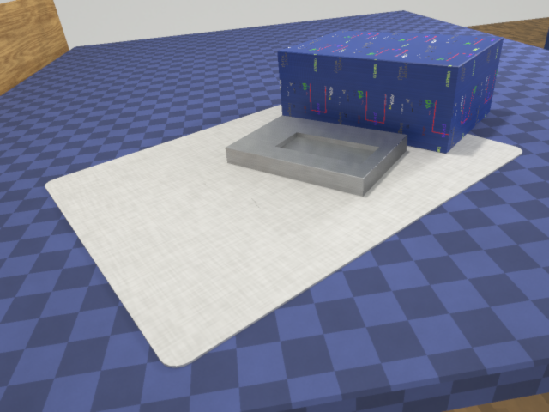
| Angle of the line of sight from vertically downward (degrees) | 59 |
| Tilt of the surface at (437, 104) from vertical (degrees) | 0 |
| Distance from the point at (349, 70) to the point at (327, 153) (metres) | 0.098 |
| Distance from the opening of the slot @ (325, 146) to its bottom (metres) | 0.005 |
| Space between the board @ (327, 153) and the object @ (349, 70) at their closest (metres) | 0.011 |
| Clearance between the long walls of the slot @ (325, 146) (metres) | 0.040 |
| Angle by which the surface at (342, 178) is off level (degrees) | 89 |
